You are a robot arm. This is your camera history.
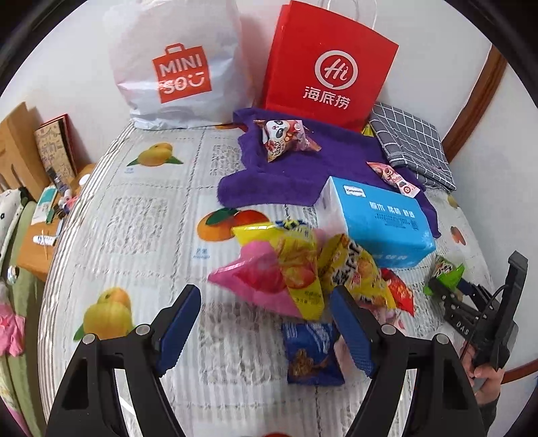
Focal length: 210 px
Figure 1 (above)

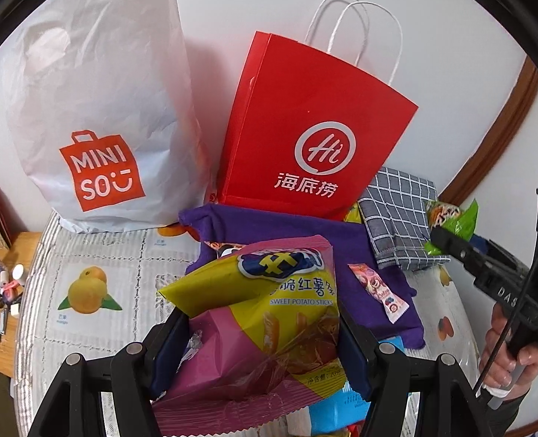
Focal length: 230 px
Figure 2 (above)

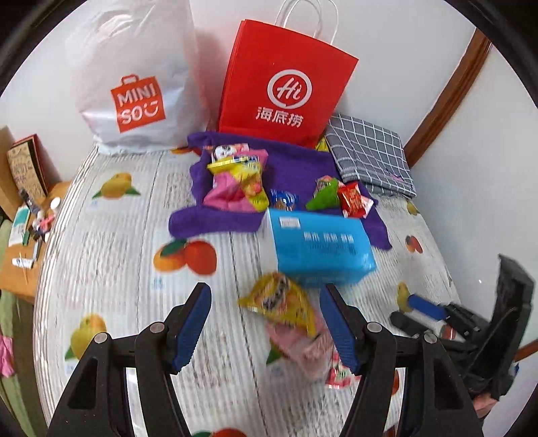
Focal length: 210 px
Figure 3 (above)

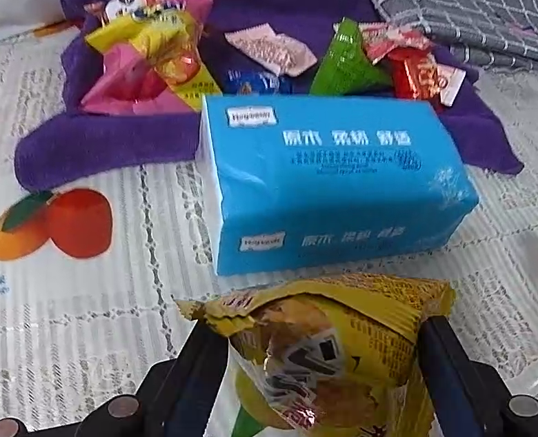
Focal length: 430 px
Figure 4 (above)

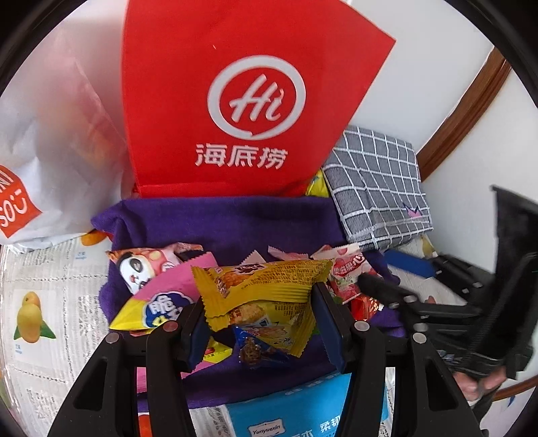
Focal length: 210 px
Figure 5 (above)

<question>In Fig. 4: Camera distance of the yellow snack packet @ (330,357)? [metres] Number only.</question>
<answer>0.093</answer>
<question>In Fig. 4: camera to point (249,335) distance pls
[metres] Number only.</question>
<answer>0.096</answer>
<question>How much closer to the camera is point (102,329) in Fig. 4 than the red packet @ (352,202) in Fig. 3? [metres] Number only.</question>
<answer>0.148</answer>
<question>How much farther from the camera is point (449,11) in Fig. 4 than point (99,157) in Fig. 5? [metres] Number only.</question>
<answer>0.246</answer>
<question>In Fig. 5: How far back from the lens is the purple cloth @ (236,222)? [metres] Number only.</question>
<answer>0.250</answer>
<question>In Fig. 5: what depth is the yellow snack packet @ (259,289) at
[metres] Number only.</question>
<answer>0.096</answer>
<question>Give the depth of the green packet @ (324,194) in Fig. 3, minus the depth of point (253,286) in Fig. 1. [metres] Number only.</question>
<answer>0.173</answer>
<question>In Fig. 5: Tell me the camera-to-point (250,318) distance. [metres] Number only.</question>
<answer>0.094</answer>
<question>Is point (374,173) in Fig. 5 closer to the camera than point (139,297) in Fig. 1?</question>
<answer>No</answer>
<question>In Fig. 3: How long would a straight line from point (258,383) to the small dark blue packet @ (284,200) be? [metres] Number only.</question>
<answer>0.266</answer>
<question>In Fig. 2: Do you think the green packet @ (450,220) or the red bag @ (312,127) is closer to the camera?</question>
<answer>green packet</answer>
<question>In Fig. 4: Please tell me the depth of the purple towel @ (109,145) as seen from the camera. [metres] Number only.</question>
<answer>0.249</answer>
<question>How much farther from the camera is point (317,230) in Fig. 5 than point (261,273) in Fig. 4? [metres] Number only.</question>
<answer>0.048</answer>
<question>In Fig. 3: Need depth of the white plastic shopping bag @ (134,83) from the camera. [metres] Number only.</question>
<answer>0.207</answer>
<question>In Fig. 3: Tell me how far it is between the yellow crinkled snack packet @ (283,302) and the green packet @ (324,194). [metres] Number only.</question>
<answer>0.206</answer>
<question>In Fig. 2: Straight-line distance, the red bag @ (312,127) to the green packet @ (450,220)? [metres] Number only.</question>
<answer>0.181</answer>
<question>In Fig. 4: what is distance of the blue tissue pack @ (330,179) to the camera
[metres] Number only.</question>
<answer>0.212</answer>
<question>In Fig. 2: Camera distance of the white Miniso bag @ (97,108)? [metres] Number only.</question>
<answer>0.136</answer>
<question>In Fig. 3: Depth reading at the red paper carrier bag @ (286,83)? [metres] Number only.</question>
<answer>0.302</answer>
